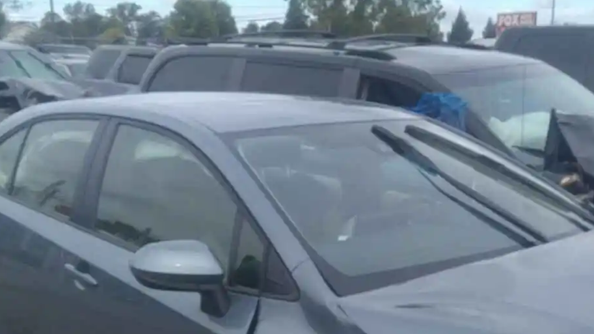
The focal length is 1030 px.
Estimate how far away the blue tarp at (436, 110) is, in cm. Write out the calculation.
Endpoints: (411, 108), (465, 130)
True size ≈ 36.0 cm
Size in pixels = sqrt((465 - 411)^2 + (130 - 108)^2) = 58 px
Depth = focal length * true size / size in pixels = 1030 * 36.0 / 58 = 639.3 cm
